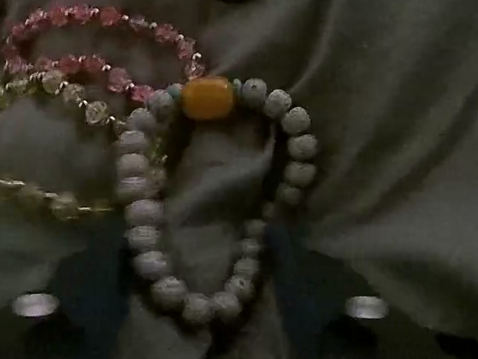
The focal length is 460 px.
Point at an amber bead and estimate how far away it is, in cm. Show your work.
Location: (209, 99)
Edge pixels: (181, 98), (234, 98)
Apparent span = 234 − 181 = 53 px
Real span ≈ 1.5 cm
Depth = focal length × real span ÷ apparent span = 460 × 1.5 ÷ 53 = 13.0 cm
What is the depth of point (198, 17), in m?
0.151
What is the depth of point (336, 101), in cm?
12.4
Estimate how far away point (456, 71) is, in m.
0.116
